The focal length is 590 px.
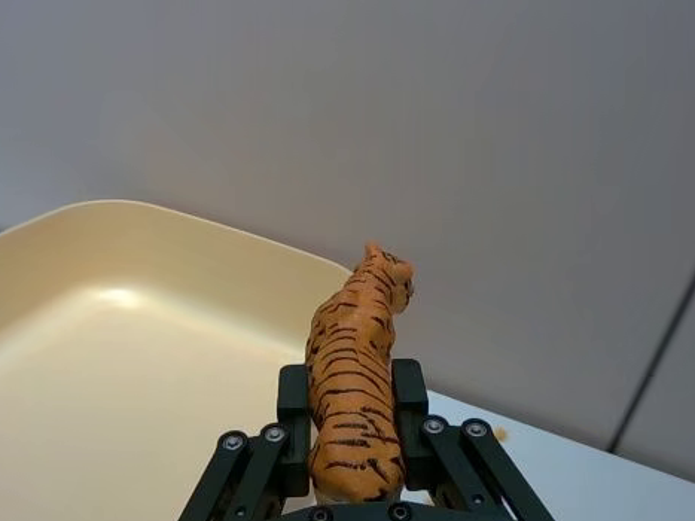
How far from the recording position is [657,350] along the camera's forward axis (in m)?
0.351

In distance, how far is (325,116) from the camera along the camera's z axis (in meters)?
0.359

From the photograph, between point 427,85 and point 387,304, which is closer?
point 387,304

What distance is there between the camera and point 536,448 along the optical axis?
38.5cm

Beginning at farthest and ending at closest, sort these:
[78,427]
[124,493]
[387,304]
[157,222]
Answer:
[157,222], [78,427], [124,493], [387,304]

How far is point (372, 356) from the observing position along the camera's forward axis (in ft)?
0.526

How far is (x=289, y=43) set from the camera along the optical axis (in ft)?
1.130

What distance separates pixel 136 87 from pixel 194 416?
22.6cm

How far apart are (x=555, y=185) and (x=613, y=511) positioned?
0.197 metres

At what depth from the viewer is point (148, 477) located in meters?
0.327

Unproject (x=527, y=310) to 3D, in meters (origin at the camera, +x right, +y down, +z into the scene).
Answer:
(0.113, 0.031, 0.371)

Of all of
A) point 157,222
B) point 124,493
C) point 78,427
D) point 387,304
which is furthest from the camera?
point 157,222

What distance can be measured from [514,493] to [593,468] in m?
0.284

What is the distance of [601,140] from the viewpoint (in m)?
0.306

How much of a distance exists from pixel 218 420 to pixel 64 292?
0.557 ft

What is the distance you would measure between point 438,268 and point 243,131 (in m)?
0.156

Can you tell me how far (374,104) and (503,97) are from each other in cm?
7.4

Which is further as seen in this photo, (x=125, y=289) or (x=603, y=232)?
(x=125, y=289)

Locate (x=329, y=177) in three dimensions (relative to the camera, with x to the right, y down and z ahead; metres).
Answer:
(-0.012, -0.053, 0.379)

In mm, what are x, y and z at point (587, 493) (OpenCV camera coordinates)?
(146, 142, 359)

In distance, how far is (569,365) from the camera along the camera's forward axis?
0.379 m

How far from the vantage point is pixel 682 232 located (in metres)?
0.313

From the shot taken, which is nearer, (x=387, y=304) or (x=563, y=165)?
(x=387, y=304)
